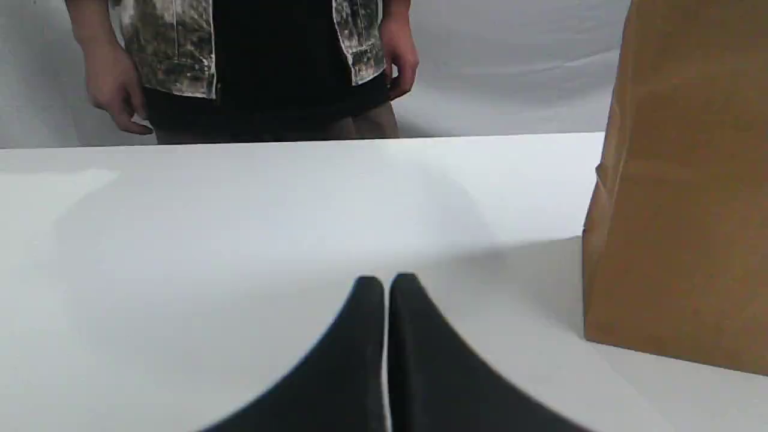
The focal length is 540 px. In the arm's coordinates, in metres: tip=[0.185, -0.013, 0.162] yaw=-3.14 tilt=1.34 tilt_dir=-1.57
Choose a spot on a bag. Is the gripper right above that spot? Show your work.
Bag: pixel (675, 240)
Going straight down, the gripper lands: below the picture
Error right in the picture ≈ 0.181 m
Error up in the picture ≈ 0.173 m
Picture right, in the arm's axes = (cos(yaw), sin(yaw)) = (cos(-3.14), sin(-3.14)) = (-1.000, -0.002)
Picture up, in the arm's axes = (-sin(yaw), cos(yaw)) = (0.002, -1.000)
Move = error right × picture right + error up × picture up = 0.181 × (-1.000, -0.002) + 0.173 × (0.002, -1.000) = (-0.181, -0.173) m
New position = tip + move = (0.185, -0.013) + (-0.181, -0.173) = (0.004, -0.186) m
Distance to move = √((-0.181)² + (-0.173)²) = 0.250 m
Lined up (within 0.02 m)? 0.250 ≥ 0.02, so no
